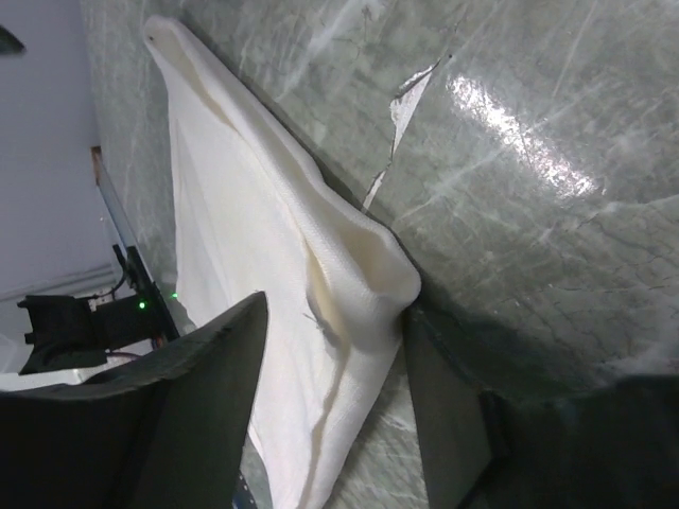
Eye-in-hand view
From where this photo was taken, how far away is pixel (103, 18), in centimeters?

40.7 cm

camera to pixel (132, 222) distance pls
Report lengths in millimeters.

561 mm

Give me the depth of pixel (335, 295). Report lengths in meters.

0.143 m

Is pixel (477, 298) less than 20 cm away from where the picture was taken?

yes

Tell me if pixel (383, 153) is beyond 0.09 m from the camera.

yes

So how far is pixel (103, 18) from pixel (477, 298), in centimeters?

46.6 cm

